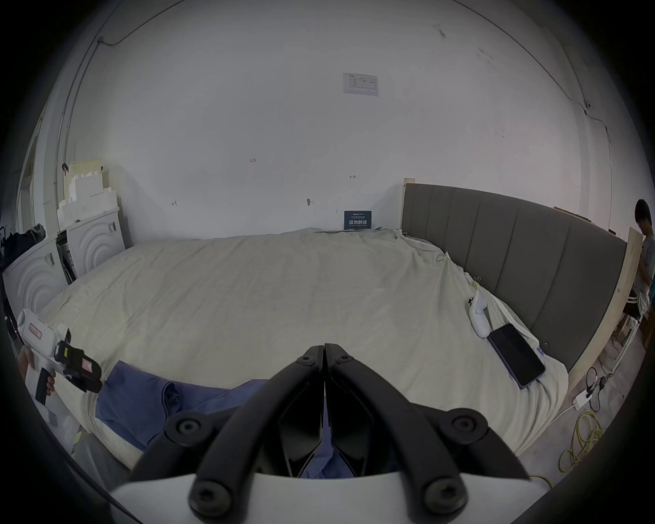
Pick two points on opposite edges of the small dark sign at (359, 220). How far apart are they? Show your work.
Real size ~ 17.7 cm
Edges: (344, 220), (371, 220)
Size in pixels = 371 - 344 = 27 px
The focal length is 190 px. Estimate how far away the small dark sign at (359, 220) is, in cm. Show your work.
Distance = focal length * real size / size in pixels = 190 * 17.7 / 27 = 124.6 cm
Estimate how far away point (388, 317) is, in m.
0.420
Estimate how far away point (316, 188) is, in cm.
111.9
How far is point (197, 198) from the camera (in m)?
1.067
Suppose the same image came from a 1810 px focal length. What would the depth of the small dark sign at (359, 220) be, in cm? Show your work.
Distance = focal length * real size / size in pixels = 1810 * 17.7 / 27 = 1186.6 cm
